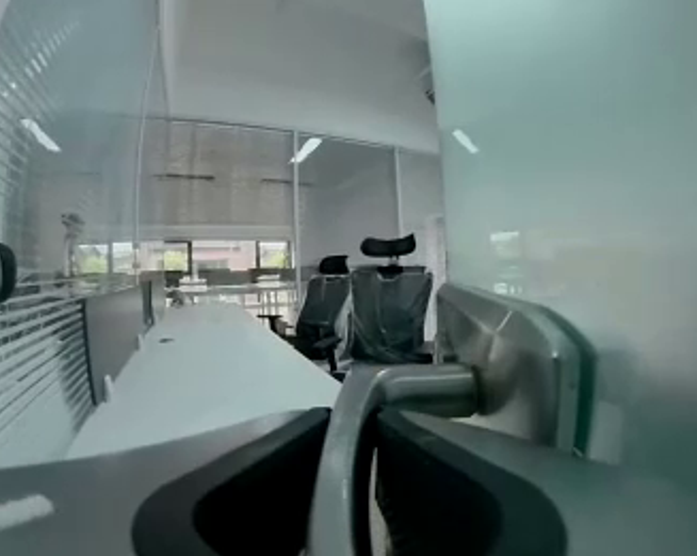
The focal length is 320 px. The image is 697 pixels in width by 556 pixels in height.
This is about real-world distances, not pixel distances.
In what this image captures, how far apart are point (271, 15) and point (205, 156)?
163.9 cm

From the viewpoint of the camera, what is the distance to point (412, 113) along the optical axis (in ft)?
11.969

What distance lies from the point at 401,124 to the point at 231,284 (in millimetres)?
2668

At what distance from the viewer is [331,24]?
2972 mm

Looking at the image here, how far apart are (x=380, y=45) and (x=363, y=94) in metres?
0.720

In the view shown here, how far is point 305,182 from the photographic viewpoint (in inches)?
125.98

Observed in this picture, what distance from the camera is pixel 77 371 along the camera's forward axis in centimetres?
52.6

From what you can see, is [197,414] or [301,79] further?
[301,79]

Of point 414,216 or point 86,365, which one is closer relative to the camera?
point 86,365

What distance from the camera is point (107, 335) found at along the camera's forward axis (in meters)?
0.760

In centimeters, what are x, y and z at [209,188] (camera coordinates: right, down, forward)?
(-133.4, -84.5, 289.4)

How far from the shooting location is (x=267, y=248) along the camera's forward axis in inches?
124.01

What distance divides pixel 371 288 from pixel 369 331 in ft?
0.863

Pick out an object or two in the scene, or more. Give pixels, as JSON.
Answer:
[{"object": "plate", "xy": [531, 356]}, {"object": "lever", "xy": [331, 537]}]

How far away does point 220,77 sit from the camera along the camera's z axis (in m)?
2.671

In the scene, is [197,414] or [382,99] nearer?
[197,414]

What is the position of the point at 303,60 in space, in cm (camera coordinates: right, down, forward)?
(-48.8, -227.6, 295.3)

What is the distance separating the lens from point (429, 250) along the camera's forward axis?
3.915 metres
